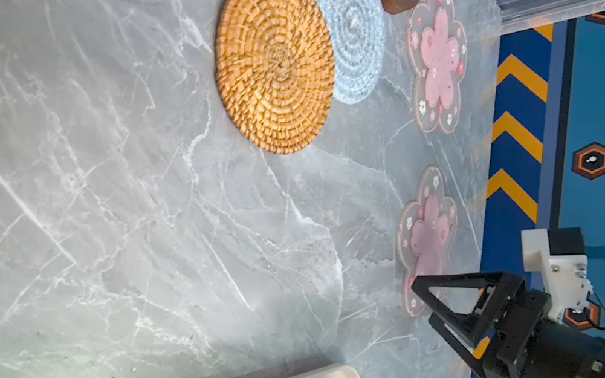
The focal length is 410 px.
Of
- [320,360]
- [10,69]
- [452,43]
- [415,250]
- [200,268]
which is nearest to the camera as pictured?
[10,69]

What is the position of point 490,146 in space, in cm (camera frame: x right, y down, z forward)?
(25.8, -5.3, 66.5)

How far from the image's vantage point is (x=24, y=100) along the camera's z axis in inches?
6.19

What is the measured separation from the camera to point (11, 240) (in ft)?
0.49

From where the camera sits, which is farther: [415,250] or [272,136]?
[415,250]

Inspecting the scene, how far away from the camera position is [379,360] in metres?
0.42

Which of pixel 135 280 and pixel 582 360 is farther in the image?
pixel 582 360

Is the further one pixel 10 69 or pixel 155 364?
pixel 155 364

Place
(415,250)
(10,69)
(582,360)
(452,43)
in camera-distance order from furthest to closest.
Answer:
1. (452,43)
2. (415,250)
3. (582,360)
4. (10,69)

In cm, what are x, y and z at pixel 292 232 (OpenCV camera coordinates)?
(-1.0, 3.1, 30.5)

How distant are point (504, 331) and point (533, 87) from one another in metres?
0.46

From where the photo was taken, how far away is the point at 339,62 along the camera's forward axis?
0.34 metres

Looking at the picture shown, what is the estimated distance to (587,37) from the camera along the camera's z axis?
68.6cm

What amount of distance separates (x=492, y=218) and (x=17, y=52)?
2.310 feet

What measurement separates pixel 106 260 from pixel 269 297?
129 millimetres

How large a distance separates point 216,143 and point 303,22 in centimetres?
10.6

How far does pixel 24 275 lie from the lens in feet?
0.51

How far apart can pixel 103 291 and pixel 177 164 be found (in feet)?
0.25

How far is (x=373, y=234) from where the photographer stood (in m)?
0.40

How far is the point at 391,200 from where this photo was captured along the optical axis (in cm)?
42.7

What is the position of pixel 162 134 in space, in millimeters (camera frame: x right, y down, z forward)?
(-77, -28, 214)

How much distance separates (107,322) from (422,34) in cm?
40.7

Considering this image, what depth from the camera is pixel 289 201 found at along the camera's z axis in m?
0.30
